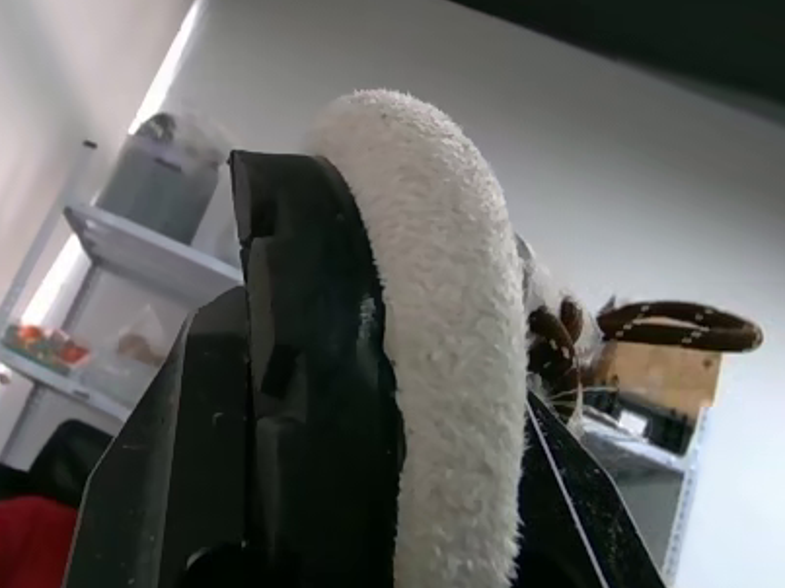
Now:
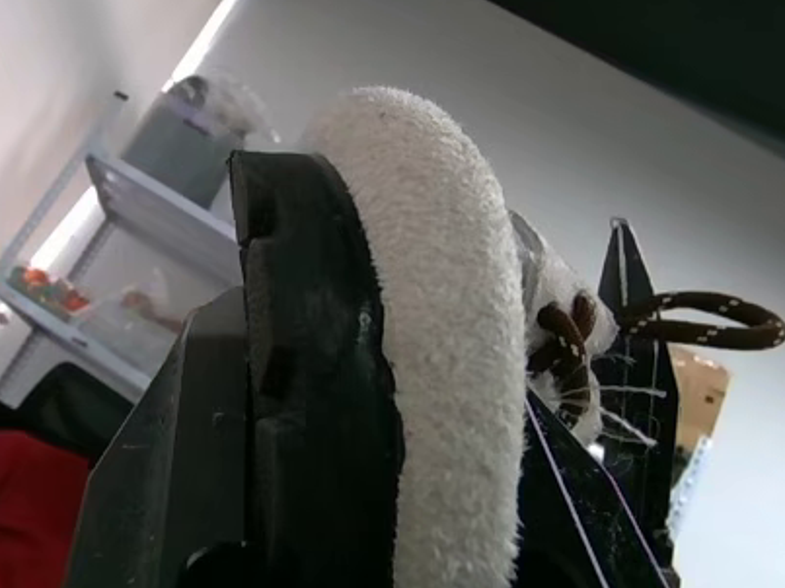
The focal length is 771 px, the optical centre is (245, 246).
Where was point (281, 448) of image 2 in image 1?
on the gripper
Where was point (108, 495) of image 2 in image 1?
on the gripper
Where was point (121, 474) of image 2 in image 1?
on the gripper
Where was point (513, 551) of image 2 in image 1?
on the gripper
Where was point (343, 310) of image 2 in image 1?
on the gripper
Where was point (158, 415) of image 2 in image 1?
on the gripper
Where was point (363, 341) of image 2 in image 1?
on the gripper
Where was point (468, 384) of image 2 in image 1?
on the gripper
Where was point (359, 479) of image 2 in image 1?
on the gripper
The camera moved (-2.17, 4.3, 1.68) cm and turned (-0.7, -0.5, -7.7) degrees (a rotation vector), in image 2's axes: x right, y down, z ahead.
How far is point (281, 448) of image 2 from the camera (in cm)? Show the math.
Match in image 1: it moves with the camera, so can't triangulate
Depth ≈ 6.2 cm
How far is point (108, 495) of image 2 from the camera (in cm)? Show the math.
Match in image 1: it moves with the camera, so can't triangulate
Depth ≈ 6.5 cm
